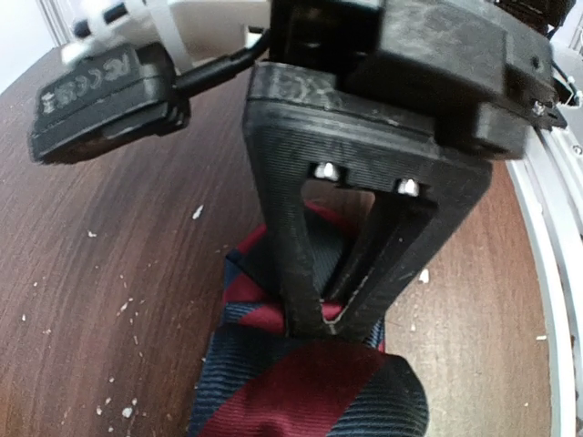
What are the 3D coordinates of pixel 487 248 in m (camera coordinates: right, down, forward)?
(0.096, 0.010, 0.136)

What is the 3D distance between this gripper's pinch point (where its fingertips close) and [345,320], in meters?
0.028

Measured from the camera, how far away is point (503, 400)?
0.313 ft

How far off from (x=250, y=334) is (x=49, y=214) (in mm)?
180

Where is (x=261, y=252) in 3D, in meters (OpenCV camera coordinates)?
(-0.015, 0.010, 0.121)

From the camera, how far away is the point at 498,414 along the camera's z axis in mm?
92

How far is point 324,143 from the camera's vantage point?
0.061 meters

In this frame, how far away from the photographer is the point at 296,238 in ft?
0.243

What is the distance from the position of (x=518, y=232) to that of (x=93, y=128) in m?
0.192

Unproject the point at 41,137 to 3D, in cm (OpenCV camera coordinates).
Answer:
(-7.0, -2.4, 6.0)

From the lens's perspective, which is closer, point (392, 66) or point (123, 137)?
point (392, 66)

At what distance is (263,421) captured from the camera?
0.056 metres

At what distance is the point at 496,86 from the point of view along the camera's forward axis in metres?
0.043

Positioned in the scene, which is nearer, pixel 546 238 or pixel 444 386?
pixel 444 386

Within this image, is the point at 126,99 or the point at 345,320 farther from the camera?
the point at 345,320

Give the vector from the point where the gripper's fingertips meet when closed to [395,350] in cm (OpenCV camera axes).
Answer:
(3.8, -0.3, 1.9)

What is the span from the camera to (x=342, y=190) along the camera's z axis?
0.520ft

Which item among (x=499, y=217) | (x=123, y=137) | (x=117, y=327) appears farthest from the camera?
(x=499, y=217)

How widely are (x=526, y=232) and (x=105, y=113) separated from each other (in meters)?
0.194

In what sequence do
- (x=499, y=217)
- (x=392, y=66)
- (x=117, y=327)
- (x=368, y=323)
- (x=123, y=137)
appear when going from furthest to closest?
(x=499, y=217)
(x=117, y=327)
(x=368, y=323)
(x=123, y=137)
(x=392, y=66)

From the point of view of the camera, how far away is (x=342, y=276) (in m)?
0.106

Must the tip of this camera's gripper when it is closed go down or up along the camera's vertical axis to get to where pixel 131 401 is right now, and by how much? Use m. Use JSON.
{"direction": "down", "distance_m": 0.021}

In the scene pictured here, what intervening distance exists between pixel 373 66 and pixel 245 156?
0.457ft

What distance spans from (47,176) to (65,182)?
0.030 meters

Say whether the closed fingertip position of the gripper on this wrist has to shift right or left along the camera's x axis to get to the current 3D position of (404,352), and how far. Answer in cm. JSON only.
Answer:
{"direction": "right", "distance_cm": 4.1}

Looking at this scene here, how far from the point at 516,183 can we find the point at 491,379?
0.401 ft

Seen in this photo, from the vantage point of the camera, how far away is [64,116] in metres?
0.060
